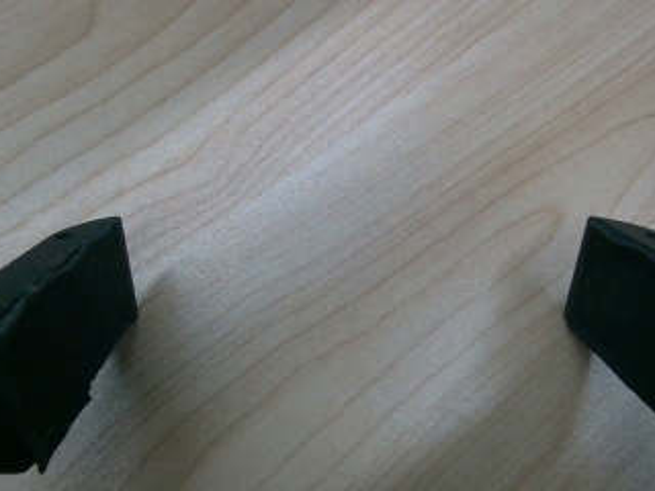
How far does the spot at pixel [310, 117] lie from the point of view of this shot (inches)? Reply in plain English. The distance between the lens and the spot at pixel [310, 117] is 4.6in.
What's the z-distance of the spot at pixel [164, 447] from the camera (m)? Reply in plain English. The distance between the lens and the spot at pixel [164, 447] is 0.085m.
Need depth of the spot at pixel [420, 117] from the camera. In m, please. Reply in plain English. The camera is separated from the spot at pixel [420, 117] by 0.118m.
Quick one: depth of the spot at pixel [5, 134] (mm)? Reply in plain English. Seen from the camera, the spot at pixel [5, 134] lies at a depth of 110mm.
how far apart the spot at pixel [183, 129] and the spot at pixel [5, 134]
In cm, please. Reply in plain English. The distance from the spot at pixel [183, 129] to the spot at pixel [5, 134] is 4.5cm.
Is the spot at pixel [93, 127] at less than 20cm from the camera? Yes.
